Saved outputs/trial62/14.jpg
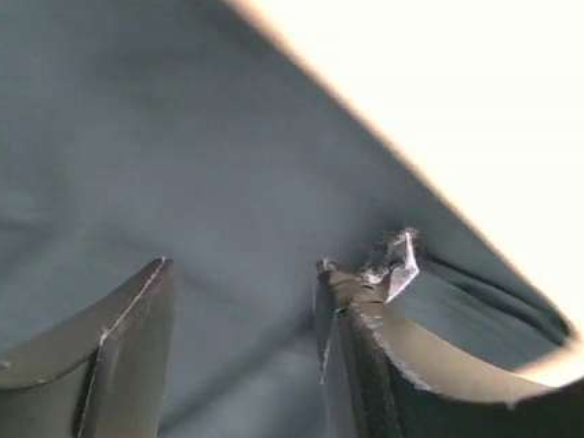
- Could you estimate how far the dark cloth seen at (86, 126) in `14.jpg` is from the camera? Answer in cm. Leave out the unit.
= 18.9
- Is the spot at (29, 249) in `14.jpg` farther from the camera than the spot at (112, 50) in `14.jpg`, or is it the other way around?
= spot at (29, 249) in `14.jpg`
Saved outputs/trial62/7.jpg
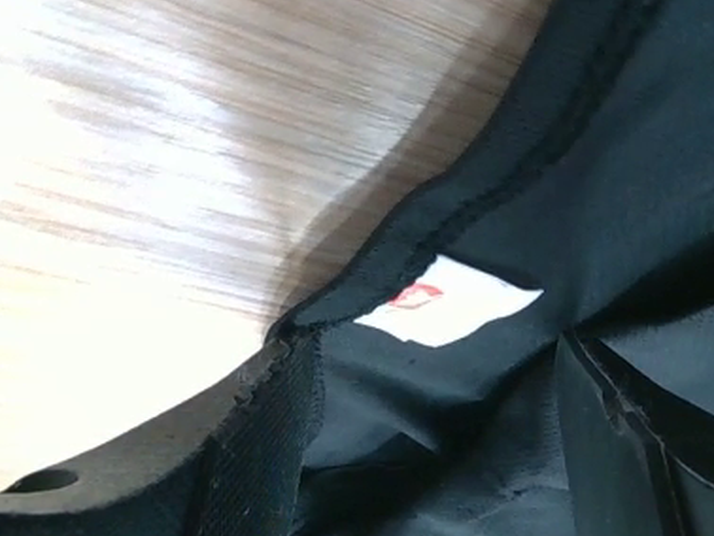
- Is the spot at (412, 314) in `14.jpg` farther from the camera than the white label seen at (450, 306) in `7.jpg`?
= Yes
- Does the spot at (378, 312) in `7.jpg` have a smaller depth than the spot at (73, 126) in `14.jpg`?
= Yes
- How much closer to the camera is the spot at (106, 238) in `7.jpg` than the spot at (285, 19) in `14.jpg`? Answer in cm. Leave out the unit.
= 4.4
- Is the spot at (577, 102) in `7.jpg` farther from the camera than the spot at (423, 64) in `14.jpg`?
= No
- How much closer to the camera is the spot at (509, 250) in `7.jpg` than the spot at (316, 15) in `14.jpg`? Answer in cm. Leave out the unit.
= 5.1
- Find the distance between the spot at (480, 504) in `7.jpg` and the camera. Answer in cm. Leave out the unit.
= 17.8
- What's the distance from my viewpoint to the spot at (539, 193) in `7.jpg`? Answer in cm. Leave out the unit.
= 10.9
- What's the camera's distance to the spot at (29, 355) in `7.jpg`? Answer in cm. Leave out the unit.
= 15.9
